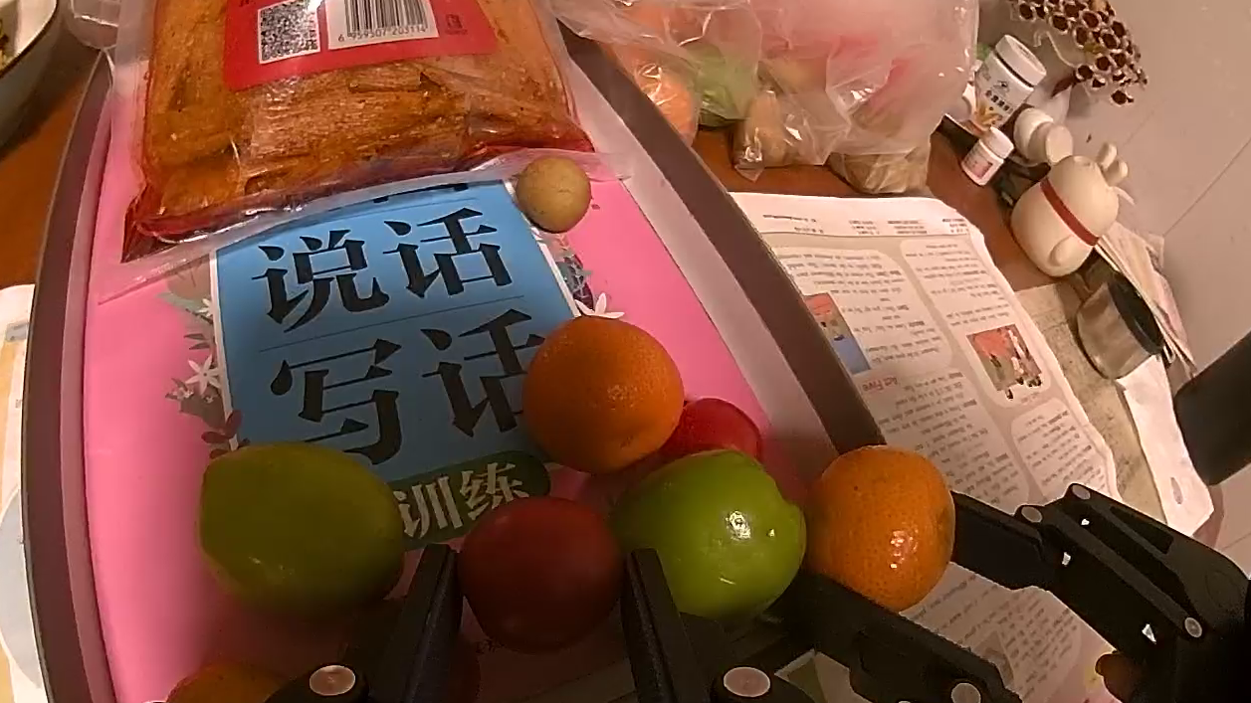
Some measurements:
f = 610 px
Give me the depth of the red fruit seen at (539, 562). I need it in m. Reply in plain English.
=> The distance between the lens and the red fruit seen at (539, 562) is 0.11 m.
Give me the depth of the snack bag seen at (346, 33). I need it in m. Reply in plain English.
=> The distance between the lens and the snack bag seen at (346, 33) is 0.16 m.
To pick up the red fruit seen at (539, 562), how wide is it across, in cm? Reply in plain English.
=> Edge to edge, the red fruit seen at (539, 562) spans 3 cm.
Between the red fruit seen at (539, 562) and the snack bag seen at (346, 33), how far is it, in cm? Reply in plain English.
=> A string stretched from the snack bag seen at (346, 33) to the red fruit seen at (539, 562) would measure 17 cm.
